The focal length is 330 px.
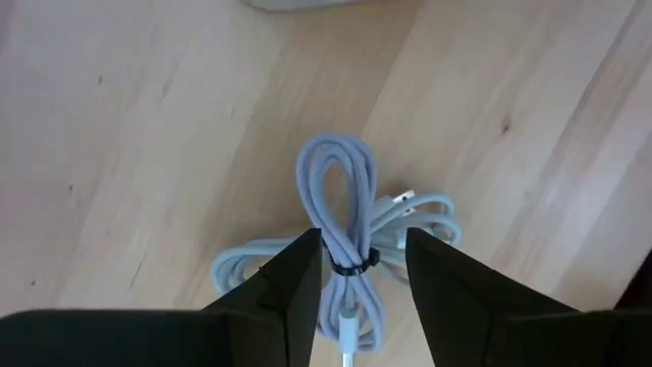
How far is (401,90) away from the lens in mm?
139

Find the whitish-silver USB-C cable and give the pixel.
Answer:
(341,220)

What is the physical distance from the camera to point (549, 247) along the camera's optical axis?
0.163 meters

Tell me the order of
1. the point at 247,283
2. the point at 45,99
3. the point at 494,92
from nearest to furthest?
the point at 247,283 < the point at 45,99 < the point at 494,92

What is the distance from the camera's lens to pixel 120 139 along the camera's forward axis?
12.6 cm

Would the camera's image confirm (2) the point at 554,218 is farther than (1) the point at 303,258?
Yes

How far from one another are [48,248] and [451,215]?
0.555 feet

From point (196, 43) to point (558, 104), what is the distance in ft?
0.520

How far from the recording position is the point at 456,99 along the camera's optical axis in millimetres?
143

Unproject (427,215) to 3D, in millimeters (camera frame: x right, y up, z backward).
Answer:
(43, -13, -145)

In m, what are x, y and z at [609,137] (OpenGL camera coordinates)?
(0.135, 0.024, -0.156)

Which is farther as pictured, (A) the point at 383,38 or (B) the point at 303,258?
(A) the point at 383,38

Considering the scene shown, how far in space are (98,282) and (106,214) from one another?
0.030 m

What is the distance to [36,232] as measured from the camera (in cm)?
12.8

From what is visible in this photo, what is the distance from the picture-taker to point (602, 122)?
0.154 m

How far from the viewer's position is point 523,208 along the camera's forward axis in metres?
0.157

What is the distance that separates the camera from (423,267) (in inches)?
3.33

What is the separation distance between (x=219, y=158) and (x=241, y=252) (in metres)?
0.039
